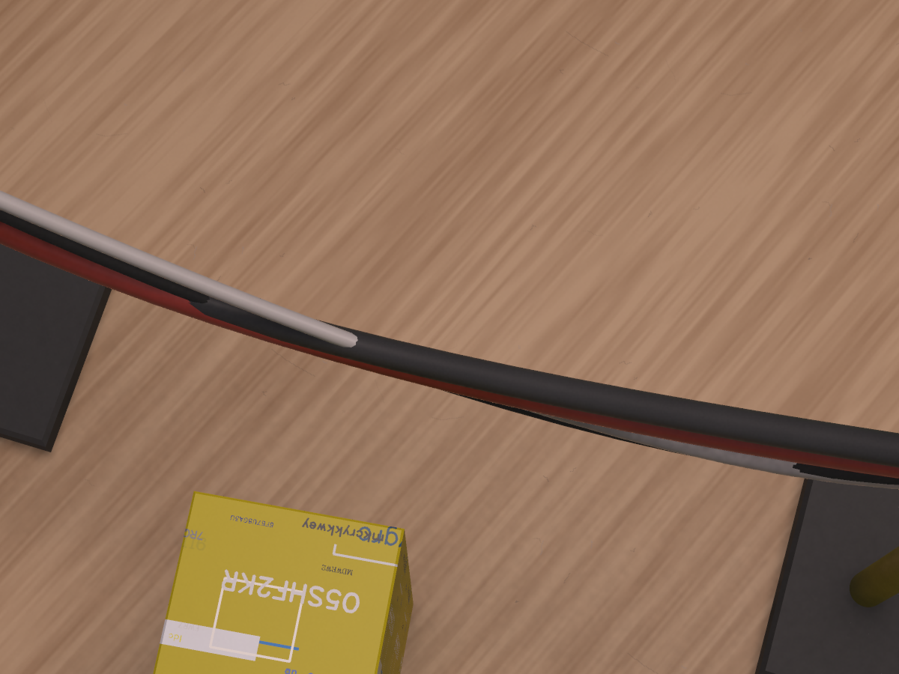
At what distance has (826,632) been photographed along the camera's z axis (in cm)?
73.8

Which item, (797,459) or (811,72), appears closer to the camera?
(797,459)

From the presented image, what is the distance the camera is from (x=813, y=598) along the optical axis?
0.742 meters

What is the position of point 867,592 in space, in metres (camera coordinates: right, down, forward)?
(0.168, 0.103, 0.719)

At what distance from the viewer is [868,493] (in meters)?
0.754

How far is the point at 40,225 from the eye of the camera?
57.9cm

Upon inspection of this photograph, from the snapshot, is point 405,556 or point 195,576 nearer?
point 195,576

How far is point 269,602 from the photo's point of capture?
57.0 cm

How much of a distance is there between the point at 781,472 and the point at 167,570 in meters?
0.287

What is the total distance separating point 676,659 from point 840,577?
0.250ft

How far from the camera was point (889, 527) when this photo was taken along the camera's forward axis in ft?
2.461

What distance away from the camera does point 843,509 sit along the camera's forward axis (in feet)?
2.468

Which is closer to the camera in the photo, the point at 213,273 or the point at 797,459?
the point at 797,459

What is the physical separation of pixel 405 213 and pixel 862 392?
21.6 cm

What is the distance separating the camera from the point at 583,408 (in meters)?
0.584

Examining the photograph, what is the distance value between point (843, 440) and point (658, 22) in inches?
13.32

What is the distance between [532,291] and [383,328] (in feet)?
0.222

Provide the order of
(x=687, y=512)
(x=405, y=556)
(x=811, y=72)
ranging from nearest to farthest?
(x=405, y=556) → (x=687, y=512) → (x=811, y=72)

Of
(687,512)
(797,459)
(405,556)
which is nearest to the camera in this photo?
(797,459)

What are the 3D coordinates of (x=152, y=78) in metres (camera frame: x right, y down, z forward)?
(-0.136, -0.119, 0.821)

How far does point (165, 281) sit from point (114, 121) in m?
0.225

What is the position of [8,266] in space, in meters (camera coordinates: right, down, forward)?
(-0.192, -0.031, 0.780)

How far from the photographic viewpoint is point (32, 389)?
765 mm
